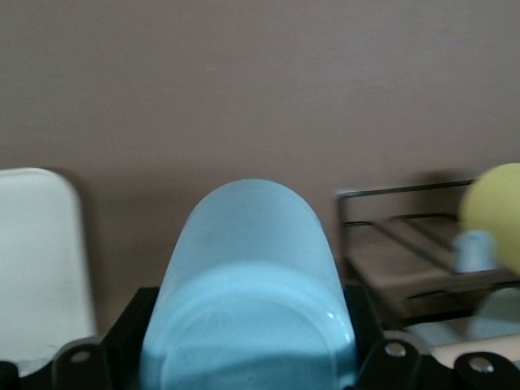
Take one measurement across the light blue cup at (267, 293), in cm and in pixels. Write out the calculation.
Physical span ≈ 4.9 cm
Edge pixels: (160, 293), (342, 293)
Span in pixels = 342 - 160 = 182 px
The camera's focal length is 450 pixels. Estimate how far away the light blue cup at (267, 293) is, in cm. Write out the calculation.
Depth = focal length × physical span / span in pixels = 450 × 4.9 / 182 = 12.1 cm
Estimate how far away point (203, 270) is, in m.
0.12
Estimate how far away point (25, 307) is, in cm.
37.6
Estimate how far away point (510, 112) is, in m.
0.42
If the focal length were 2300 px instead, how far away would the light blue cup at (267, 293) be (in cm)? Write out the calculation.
Depth = focal length × physical span / span in pixels = 2300 × 4.9 / 182 = 61.9 cm
